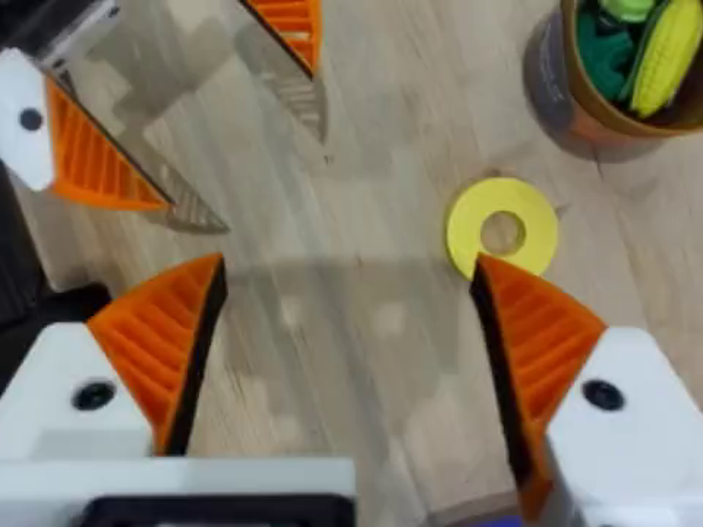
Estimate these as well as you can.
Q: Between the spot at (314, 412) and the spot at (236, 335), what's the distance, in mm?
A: 89 mm
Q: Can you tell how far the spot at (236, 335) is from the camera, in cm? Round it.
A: 43 cm
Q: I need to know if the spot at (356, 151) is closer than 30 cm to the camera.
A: no
